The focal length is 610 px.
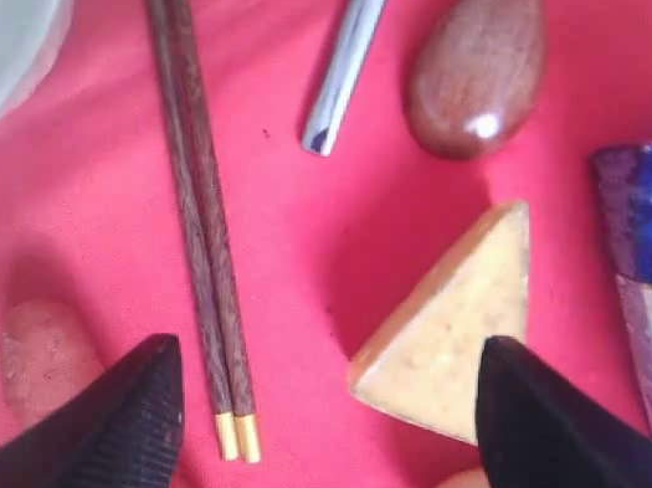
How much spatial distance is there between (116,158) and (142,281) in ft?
0.14

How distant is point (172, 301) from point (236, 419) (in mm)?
43

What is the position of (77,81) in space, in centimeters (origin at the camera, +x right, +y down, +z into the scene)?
(-8.1, -5.3, 19.9)

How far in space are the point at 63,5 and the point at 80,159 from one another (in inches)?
2.28

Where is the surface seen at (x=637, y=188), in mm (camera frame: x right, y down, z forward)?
(80, -14, 158)

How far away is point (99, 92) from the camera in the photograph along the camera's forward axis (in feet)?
0.65

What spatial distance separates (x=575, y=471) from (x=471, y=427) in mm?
95

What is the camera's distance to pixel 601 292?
0.644 feet

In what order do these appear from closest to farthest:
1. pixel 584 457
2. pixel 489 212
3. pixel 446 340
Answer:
pixel 584 457 → pixel 446 340 → pixel 489 212

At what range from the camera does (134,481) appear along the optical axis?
0.313ft

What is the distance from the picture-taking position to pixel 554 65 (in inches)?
7.55

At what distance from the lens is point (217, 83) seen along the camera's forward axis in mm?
197

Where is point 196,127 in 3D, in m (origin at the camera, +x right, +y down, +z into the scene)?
(-0.041, -0.037, 0.195)

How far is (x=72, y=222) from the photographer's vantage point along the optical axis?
0.20 m

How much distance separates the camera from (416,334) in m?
0.17

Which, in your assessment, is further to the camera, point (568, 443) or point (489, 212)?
point (489, 212)

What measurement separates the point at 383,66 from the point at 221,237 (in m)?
0.08

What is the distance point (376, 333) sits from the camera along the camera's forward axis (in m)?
0.20

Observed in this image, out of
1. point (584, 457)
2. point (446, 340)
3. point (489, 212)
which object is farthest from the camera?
point (489, 212)

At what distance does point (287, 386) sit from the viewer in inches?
8.00

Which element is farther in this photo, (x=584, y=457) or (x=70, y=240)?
(x=70, y=240)

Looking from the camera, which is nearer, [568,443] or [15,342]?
[568,443]

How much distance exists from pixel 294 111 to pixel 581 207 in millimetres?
97
